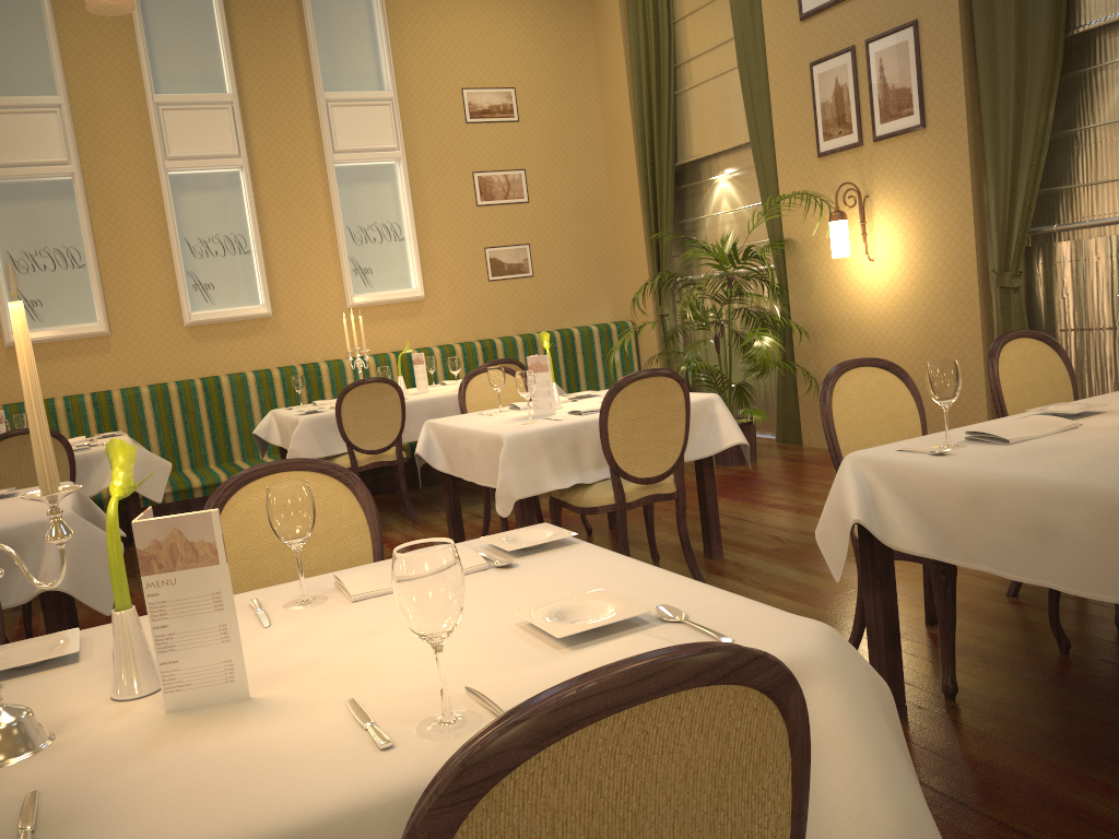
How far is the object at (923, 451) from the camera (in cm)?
252.0
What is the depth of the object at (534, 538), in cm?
204.1
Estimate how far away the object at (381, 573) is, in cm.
189.8
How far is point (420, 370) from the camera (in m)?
6.753
